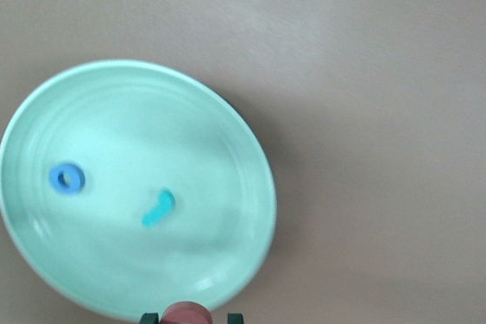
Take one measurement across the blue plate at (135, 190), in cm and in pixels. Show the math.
True size ~ 19.0 cm
Edge pixels: (0, 207), (269, 169)
Size in pixels = sqrt((269 - 0)**2 + (207 - 169)**2) = 272 px
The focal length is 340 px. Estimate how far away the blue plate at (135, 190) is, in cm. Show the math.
Distance from the camera = focal length * true size / size in pixels = 340 * 19.0 / 272 = 23.8 cm
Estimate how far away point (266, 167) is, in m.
0.218
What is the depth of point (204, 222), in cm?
25.8
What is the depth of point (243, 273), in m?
0.253
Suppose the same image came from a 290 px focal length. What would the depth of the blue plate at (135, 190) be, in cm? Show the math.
Distance from the camera = focal length * true size / size in pixels = 290 * 19.0 / 272 = 20.3 cm
